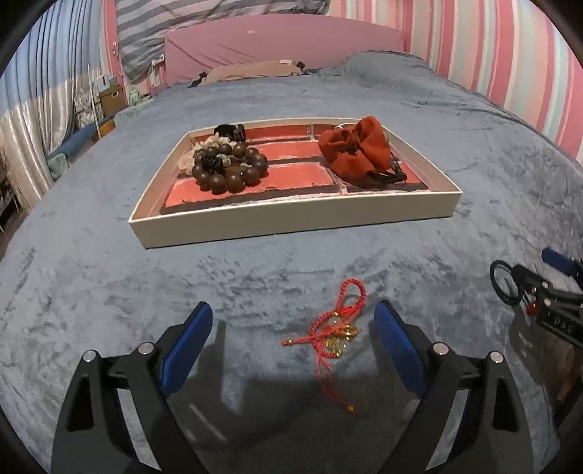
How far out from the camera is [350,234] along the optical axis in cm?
18.8

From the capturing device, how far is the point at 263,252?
17.5 centimetres

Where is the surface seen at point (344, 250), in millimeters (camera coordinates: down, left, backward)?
(9, -41, -176)

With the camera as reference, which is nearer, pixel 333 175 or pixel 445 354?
pixel 445 354

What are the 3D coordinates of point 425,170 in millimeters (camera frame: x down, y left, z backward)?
(-89, -173, -244)

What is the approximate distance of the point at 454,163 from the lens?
31.5cm

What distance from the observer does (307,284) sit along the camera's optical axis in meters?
0.154

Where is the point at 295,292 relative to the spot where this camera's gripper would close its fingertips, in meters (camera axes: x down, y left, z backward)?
(0.001, -0.002, -0.018)

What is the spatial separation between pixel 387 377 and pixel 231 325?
102mm

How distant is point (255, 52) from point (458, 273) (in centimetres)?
184.8

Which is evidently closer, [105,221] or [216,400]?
[216,400]

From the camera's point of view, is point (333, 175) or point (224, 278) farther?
point (333, 175)

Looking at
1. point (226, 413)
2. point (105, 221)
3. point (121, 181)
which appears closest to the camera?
point (226, 413)

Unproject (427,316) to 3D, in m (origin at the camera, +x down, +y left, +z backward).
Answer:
(0.055, -0.096, -0.132)

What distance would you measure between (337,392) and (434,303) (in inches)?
3.83

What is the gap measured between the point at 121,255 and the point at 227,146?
0.615 ft

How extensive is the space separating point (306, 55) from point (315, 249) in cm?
179.3

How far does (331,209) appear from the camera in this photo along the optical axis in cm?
17.7

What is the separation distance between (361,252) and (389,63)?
1558mm

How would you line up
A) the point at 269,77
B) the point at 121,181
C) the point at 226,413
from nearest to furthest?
the point at 226,413, the point at 121,181, the point at 269,77

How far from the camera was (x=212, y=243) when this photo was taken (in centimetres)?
18.1

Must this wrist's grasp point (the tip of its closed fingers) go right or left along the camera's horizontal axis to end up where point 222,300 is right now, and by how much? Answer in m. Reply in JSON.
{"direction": "left", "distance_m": 0.047}

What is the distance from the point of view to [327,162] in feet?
0.888

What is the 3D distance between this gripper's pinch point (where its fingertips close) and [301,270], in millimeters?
35

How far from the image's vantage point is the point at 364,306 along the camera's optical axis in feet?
0.460

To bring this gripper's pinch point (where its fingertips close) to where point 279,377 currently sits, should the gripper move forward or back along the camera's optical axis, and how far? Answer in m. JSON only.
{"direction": "back", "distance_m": 0.021}

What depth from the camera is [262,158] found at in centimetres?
25.9
